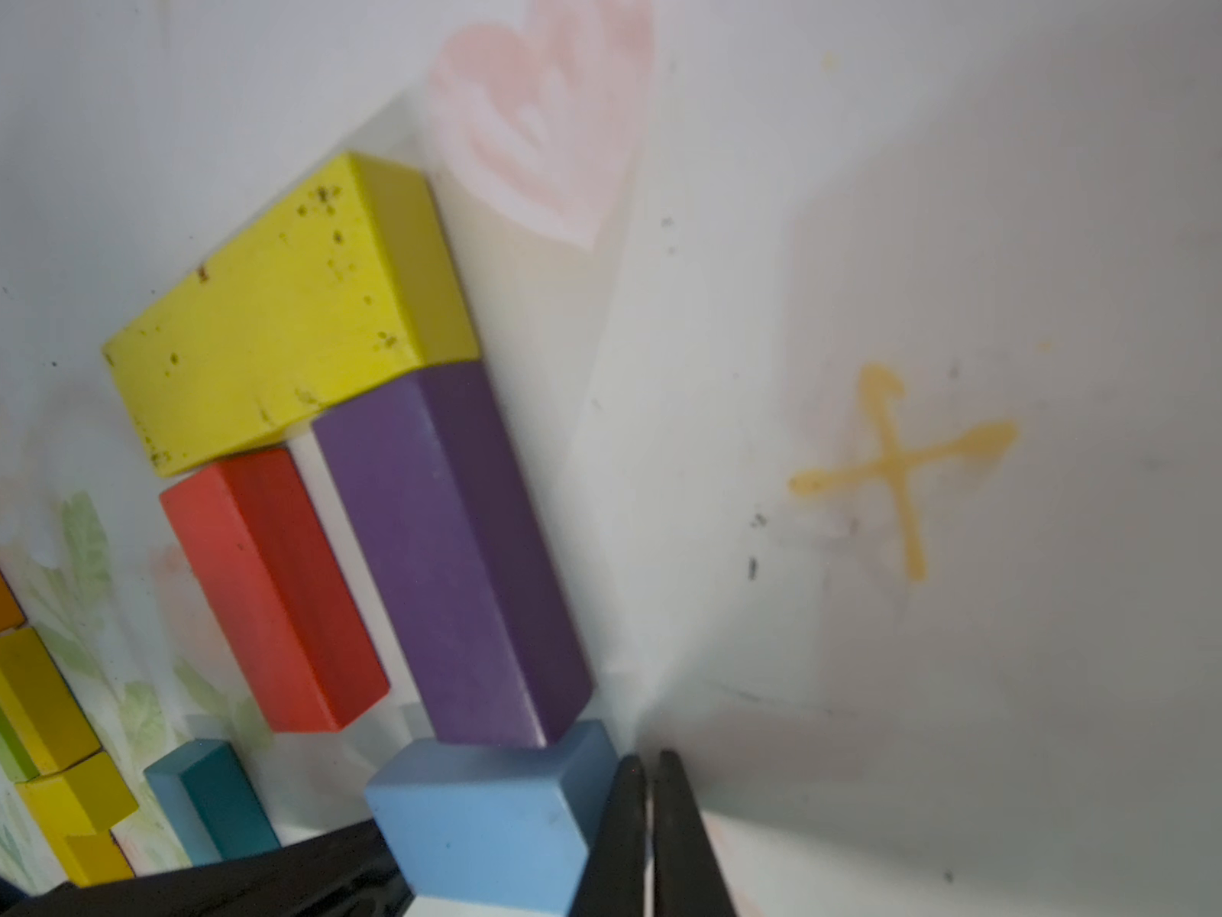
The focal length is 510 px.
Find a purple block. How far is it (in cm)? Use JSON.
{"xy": [413, 444], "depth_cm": 8.0}
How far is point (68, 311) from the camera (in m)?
0.142
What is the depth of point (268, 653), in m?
0.117
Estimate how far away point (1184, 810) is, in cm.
6.3
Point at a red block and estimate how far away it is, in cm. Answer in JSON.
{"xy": [240, 510], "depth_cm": 10.7}
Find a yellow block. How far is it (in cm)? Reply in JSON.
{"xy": [321, 307], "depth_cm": 8.0}
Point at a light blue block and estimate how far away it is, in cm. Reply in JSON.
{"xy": [485, 816], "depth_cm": 9.6}
